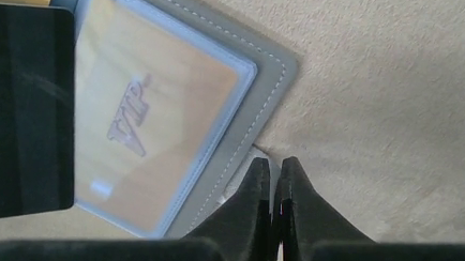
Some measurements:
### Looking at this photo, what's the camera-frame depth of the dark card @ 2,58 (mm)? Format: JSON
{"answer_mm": 134}

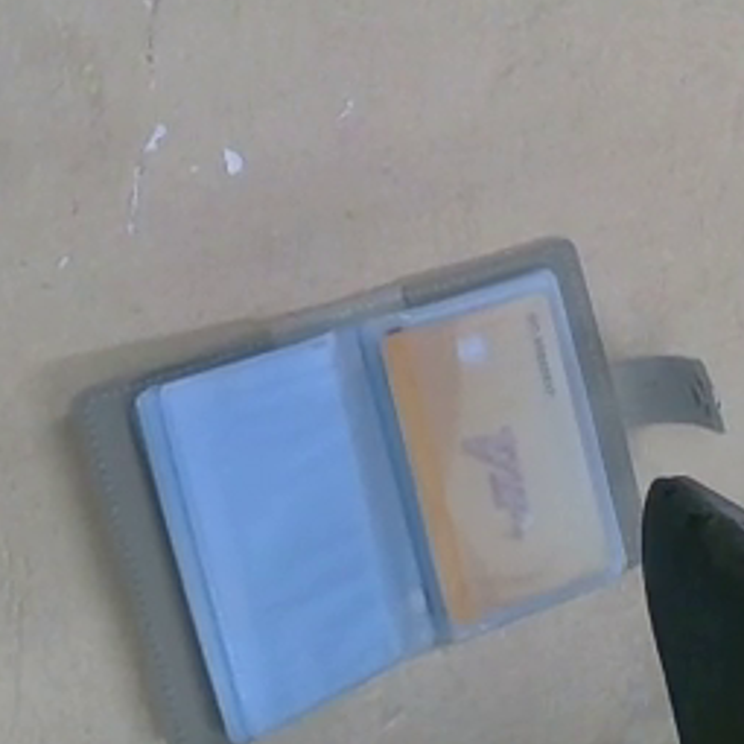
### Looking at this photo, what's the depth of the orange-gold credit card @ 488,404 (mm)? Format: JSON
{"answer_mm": 328}

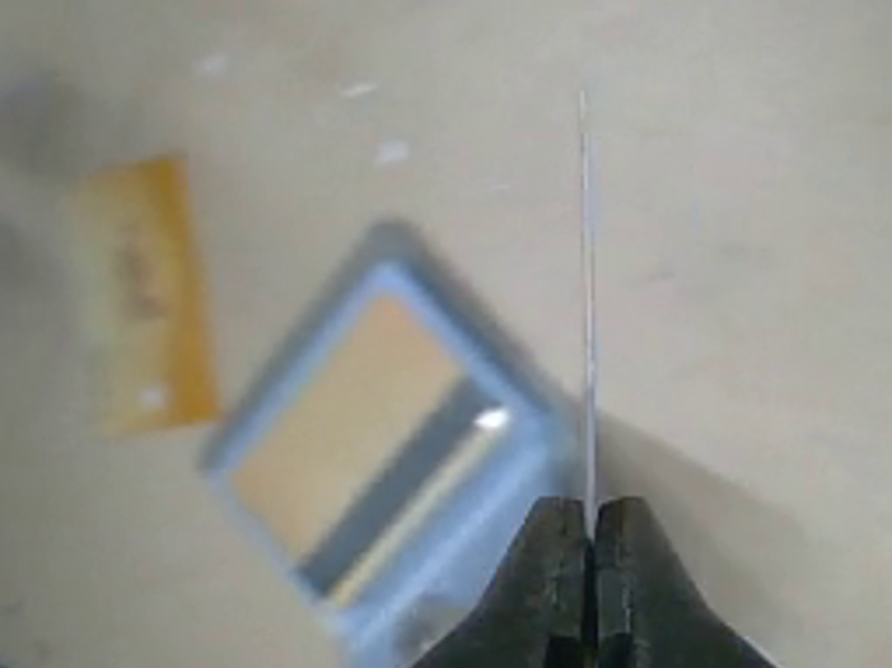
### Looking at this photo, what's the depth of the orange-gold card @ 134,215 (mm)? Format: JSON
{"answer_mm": 441}

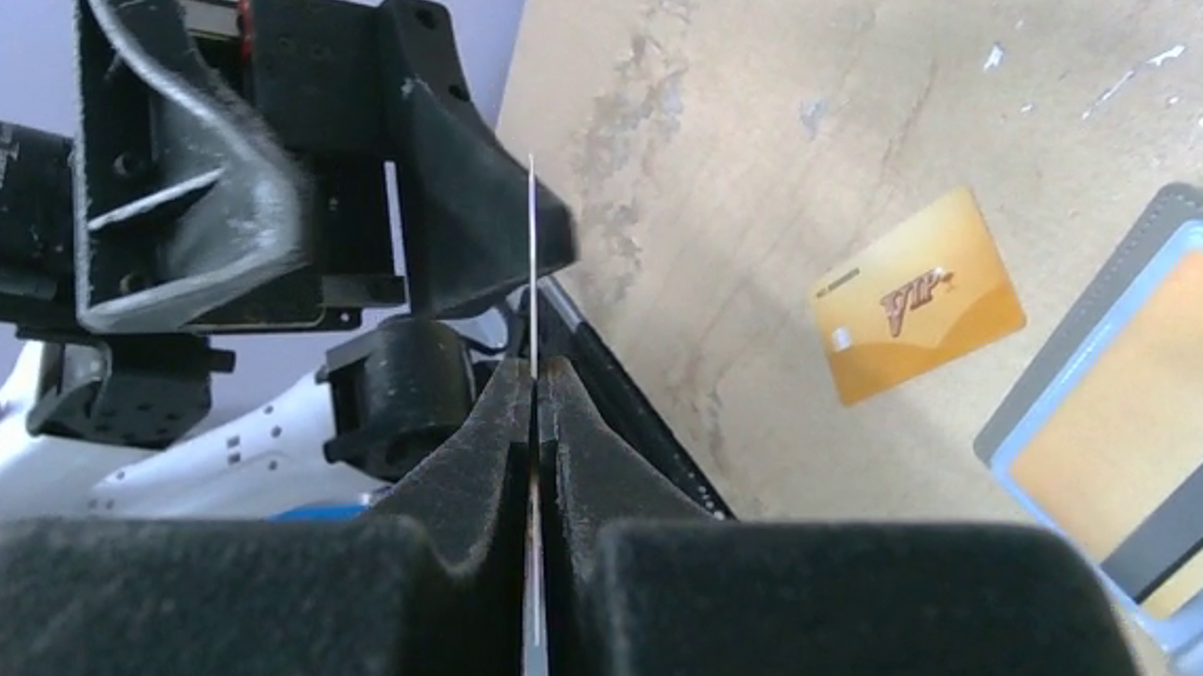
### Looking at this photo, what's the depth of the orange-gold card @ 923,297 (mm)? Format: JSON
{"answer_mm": 299}

